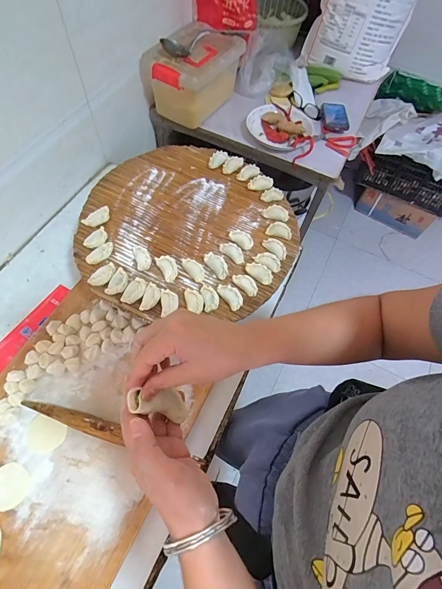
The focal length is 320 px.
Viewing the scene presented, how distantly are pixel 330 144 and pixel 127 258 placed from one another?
730mm

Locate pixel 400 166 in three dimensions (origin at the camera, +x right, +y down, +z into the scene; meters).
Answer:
(0.866, -0.619, 1.535)

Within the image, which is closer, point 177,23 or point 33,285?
point 33,285

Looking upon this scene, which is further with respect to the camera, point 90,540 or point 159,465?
point 90,540

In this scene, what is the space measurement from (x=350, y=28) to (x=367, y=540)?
1.353m

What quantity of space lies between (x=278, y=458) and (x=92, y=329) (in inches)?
17.09

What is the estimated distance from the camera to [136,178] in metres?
0.751

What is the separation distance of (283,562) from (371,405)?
18.3 centimetres

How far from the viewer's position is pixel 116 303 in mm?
588

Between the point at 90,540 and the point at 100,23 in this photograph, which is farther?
the point at 100,23

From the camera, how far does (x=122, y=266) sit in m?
0.624

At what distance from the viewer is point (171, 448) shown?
31.0 cm

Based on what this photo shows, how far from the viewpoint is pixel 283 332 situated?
30.9 centimetres

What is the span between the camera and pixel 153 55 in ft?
2.864

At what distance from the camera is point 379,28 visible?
3.288ft

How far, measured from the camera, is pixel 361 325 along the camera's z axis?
1.199ft

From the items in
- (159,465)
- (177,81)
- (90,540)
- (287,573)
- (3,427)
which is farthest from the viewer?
(177,81)

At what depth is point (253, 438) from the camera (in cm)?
48.3

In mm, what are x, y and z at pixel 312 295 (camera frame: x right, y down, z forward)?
(453, 7, 1569)

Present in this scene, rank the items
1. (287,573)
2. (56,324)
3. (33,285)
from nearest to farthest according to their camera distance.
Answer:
(287,573) < (56,324) < (33,285)

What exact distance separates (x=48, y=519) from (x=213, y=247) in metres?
0.549

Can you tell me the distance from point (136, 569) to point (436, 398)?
0.534 metres

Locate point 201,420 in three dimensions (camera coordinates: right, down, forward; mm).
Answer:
(-39, 246, 620)
